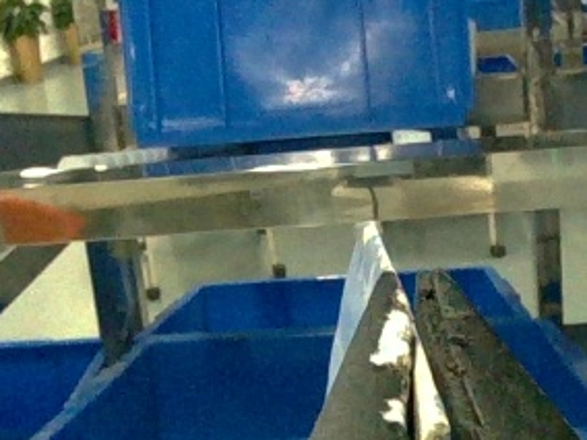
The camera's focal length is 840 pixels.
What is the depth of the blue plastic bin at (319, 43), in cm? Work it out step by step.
Actual size: about 32.9 cm
Edges: (126, 58), (468, 33)
Size in the image = sqrt((468 - 126)^2 + (58 - 33)^2) = 343 px
Depth = focal length * actual size / size in the image = 840 * 32.9 / 343 = 80.6 cm
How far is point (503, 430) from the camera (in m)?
0.072
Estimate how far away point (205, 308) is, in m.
1.299
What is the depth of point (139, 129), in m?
0.815
